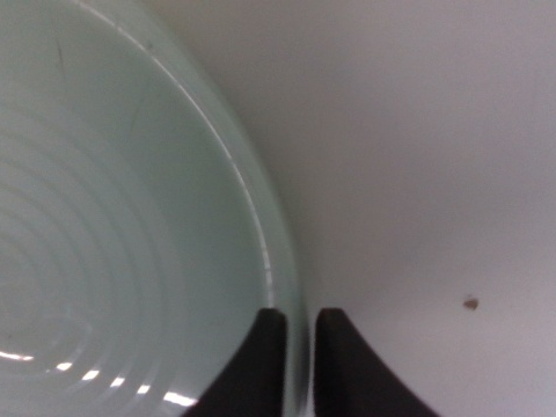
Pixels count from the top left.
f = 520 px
Let me know the depth of the bowl seen at [75, 209]. Answer in cm. Round it.
It's roughly 14 cm from the lens.
Now find how far the spot at pixel [244, 194] is from the bowl seen at [75, 209]. Answer in cm. Round it.
About 5 cm.
Camera distance of the spot at pixel [396, 364]? Answer in cm. Round it.
Maybe 15 cm.
Give the depth of the spot at pixel [156, 110] relative to the camera. Answer in cm. Round it.
Somewhere near 13 cm.
From the camera, how far is the spot at pixel [313, 270]? Answer in cm. Round it.
About 15 cm from the camera.
Depth estimate for the spot at pixel [28, 81], please. Answer in cm. Round it.
Depth: 13 cm.
distance from camera to the spot at pixel [482, 87]? Answer in cm. Round it.
Around 12 cm.
